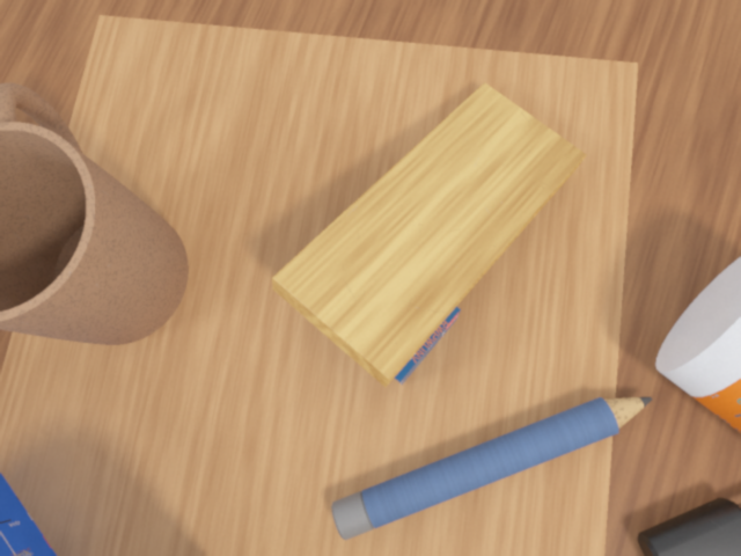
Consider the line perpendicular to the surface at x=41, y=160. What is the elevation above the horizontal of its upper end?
about 0 degrees
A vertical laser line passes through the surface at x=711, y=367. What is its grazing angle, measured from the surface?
about 34 degrees
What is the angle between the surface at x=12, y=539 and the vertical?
about 0 degrees
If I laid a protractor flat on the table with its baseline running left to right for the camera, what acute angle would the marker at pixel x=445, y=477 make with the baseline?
about 21 degrees
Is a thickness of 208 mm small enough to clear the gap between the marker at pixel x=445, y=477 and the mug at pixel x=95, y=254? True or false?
false
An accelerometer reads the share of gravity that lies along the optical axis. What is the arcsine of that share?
about 77 degrees
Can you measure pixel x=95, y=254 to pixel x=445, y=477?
about 164 mm
